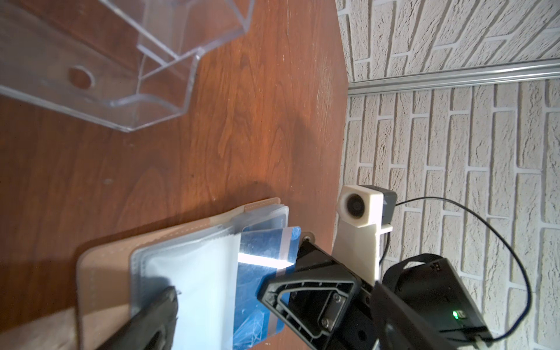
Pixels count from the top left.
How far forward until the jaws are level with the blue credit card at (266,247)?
45 mm
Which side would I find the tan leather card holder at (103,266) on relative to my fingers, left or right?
left
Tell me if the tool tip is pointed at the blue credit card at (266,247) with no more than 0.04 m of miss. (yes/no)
yes
